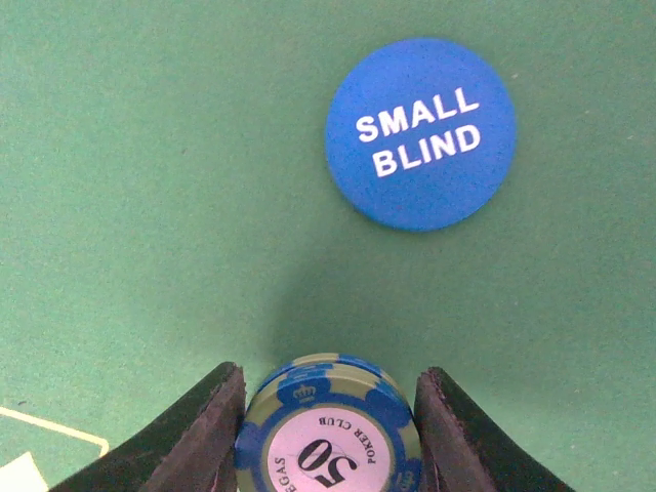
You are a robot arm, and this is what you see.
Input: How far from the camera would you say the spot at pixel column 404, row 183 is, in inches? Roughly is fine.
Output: 4
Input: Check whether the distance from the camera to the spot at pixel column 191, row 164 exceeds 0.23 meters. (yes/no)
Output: no
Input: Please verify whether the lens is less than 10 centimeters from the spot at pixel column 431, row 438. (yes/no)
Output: yes
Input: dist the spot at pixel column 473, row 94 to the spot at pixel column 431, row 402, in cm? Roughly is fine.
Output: 7
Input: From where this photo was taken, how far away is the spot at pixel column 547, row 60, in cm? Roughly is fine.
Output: 10
